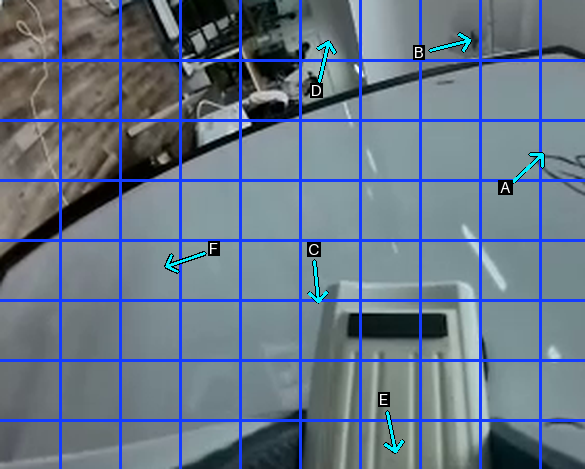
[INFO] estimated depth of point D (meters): 4.479
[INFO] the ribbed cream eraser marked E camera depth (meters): 0.069
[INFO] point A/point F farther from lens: point F
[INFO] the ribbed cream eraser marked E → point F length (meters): 0.212
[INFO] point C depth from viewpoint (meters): 0.162
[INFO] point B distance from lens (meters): 3.117
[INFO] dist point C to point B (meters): 4.341
